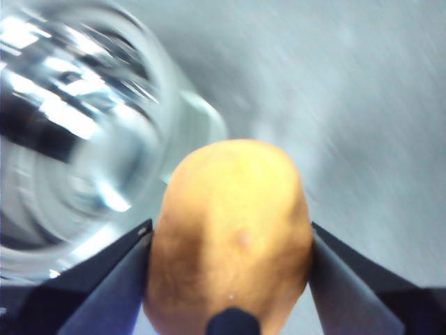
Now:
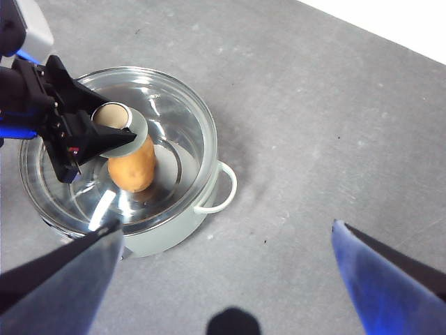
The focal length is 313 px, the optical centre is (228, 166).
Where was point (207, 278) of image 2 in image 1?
hidden
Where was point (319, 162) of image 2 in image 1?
[360, 47]
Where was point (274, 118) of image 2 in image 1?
[275, 10]
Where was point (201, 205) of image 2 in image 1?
hidden
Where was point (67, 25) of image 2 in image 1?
out of view
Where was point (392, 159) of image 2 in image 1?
out of view
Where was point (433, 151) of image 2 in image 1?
out of view
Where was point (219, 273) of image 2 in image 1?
hidden
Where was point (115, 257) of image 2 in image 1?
on the gripper
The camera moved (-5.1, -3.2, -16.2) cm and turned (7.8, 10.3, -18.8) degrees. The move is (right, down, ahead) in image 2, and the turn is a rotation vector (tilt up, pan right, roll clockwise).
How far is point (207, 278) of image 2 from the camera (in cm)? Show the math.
Match in image 1: hidden, so can't triangulate
Estimated depth ≈ 46.5 cm
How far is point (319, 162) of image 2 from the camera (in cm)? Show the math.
Match in image 1: (360, 47)
Lens distortion: small
Without the rotation = (360, 47) rotated by (-7.8, -10.3, 18.8) degrees = (317, 134)
Disparity in y = 134 - 162 = -28 px
Pixels from centre = 134 - 166 = -32 px
Depth = (focal length * move down - pixels from centre * move ahead) / disparity = (313 * (-3.2) - (-32) * (-16.2)) / (-28) = (-1001.6 - 518.4) / (-28) = -1520 / (-28) = 54.3 cm
